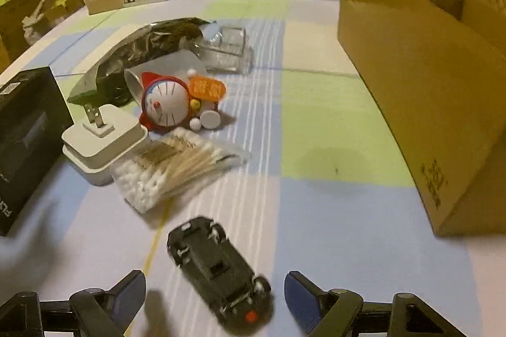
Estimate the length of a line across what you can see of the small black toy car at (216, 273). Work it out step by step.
Actual span ≈ 2.6 cm
Edges: (196, 290), (240, 255)
Span in pixels = √((240 - 196)² + (290 - 255)²) = 56 px
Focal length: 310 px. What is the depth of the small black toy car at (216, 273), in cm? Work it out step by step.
Distance = focal length · actual span / span in pixels = 310 · 2.6 / 56 = 14.4 cm
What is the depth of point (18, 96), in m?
0.190
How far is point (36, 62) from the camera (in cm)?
42.5
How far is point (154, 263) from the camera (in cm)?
18.4
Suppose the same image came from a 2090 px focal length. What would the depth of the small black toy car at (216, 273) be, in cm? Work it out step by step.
Distance = focal length · actual span / span in pixels = 2090 · 2.6 / 56 = 97.0 cm
